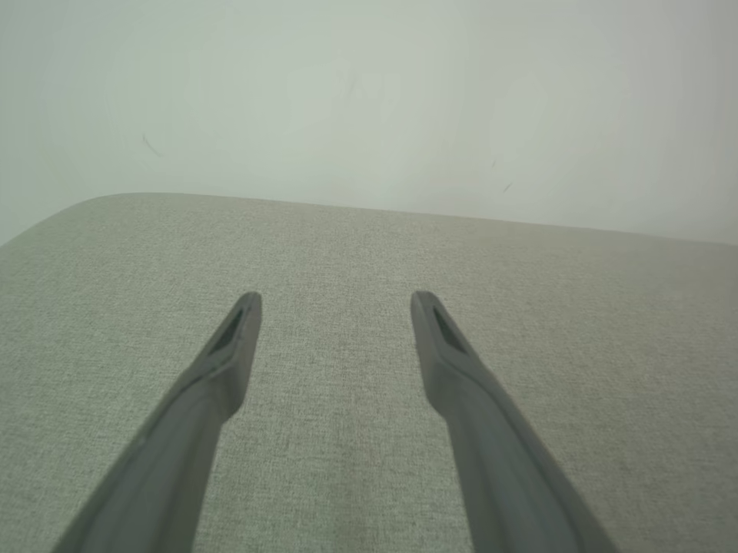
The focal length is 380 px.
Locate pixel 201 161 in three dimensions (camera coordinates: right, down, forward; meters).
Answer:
(-0.276, -0.191, 0.592)

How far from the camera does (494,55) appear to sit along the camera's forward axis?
0.55 meters

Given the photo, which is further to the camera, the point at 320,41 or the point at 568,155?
the point at 568,155

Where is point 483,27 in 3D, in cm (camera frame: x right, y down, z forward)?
(15.9, -34.7, 53.5)

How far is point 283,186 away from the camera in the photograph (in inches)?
24.49

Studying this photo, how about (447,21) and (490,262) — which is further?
(447,21)

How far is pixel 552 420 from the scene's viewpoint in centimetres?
22.0

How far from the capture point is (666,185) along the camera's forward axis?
0.66m

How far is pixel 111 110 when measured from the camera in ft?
1.77

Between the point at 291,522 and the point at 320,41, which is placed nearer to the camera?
the point at 291,522

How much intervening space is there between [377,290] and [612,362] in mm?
171

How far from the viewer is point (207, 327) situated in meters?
0.24

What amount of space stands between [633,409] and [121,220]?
1.541 ft

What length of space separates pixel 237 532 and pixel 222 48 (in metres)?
0.60

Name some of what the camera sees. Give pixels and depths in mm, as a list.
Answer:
- bare desk [608, 345]: 278 mm

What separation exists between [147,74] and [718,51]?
0.84m

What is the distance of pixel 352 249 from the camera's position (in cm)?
35.2

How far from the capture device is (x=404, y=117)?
0.58m
